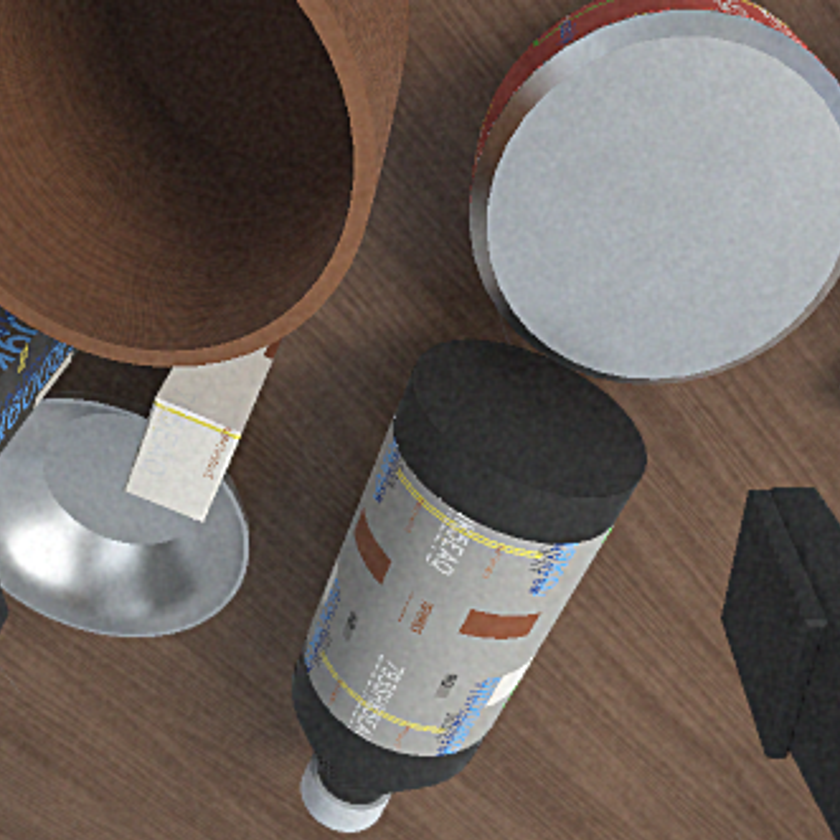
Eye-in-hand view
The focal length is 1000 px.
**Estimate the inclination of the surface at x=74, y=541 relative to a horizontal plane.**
About 37°.

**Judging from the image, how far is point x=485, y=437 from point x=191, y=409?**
About 0.07 m.

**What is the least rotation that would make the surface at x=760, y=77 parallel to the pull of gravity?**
About 90°.

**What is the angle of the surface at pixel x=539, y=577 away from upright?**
About 65°.

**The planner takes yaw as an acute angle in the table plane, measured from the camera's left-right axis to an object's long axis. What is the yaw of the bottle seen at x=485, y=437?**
About 71°.

